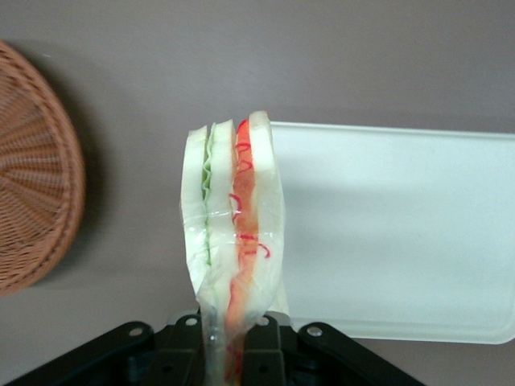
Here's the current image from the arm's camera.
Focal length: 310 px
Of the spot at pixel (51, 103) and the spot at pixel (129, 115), the spot at pixel (129, 115) is lower.
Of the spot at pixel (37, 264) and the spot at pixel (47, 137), the spot at pixel (37, 264) is higher.
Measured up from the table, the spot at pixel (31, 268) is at 0.050 meters.
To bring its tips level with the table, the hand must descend 0.215 meters.
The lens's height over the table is 0.364 meters.
